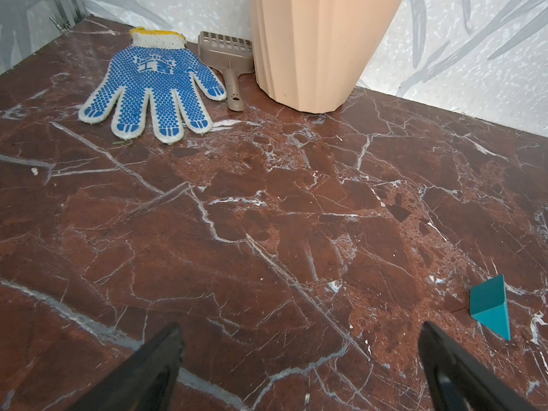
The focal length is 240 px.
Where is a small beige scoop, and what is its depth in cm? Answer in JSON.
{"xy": [229, 57], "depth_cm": 36.3}
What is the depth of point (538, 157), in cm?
46.8
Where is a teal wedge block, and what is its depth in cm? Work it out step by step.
Location: (490, 306)
Edges: (470, 311), (507, 307)
Apparent span = √((507 − 470)² + (311 − 307)²) = 37 px
True span ≈ 3.2 cm
Depth = focal length × true span ÷ apparent span = 240 × 3.2 ÷ 37 = 20.8 cm
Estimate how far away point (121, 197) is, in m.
0.217
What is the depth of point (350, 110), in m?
0.399
